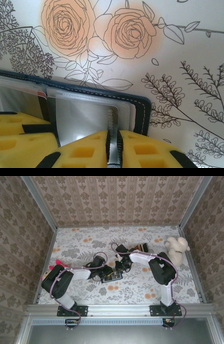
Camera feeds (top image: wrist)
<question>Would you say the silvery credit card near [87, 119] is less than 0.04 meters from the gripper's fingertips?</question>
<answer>yes</answer>
